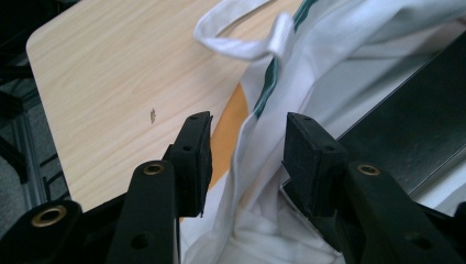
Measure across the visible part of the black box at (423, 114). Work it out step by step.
Physical size: about 4.9 cm
Opposite edges: (400, 86), (456, 153)
Size in pixels = sqrt((456 - 400)^2 + (153 - 86)^2) = 87 px
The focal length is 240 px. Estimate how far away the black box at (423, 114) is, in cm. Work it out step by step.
Distance from the camera = focal length * physical size / size in pixels = 240 * 4.9 / 87 = 13.5 cm
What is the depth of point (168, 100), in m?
0.249
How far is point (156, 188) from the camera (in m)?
0.066
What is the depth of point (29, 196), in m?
0.933
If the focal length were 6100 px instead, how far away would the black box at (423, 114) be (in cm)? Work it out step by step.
Distance from the camera = focal length * physical size / size in pixels = 6100 * 4.9 / 87 = 343.6 cm
